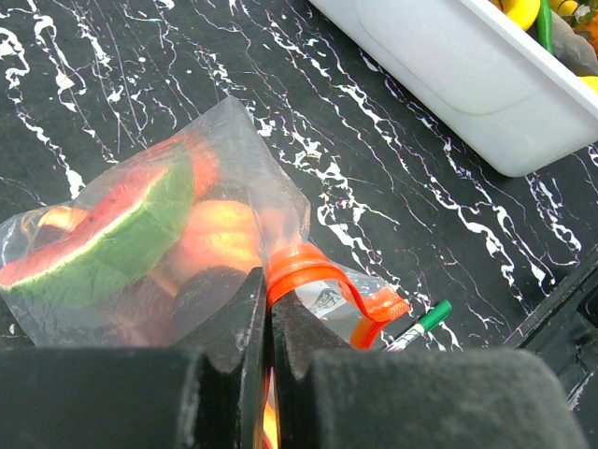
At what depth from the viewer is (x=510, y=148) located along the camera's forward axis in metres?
0.46

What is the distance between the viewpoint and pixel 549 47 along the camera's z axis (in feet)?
1.54

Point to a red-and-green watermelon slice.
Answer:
(119, 224)

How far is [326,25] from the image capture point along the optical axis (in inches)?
20.18

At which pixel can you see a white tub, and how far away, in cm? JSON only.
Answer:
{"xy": [446, 75], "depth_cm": 44.6}

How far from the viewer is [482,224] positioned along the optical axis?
0.47 meters

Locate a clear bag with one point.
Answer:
(245, 140)

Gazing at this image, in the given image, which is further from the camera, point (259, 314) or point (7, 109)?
point (7, 109)

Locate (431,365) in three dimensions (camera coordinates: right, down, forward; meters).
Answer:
(0.011, 0.012, 0.035)

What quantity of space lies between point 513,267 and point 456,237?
74mm

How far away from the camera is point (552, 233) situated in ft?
1.63

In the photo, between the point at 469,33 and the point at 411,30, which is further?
the point at 411,30

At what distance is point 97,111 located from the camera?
0.37 meters

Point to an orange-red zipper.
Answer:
(310,265)

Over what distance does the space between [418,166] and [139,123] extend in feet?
0.99

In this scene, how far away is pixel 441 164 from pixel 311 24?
0.23 metres

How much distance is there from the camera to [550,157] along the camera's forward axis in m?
0.45

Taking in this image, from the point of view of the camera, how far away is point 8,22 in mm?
375

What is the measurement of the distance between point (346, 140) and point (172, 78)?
196 mm

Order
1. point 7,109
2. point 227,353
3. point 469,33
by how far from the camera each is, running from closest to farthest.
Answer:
point 227,353 → point 7,109 → point 469,33

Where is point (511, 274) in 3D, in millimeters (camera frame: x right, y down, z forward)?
(231, 55, 452)
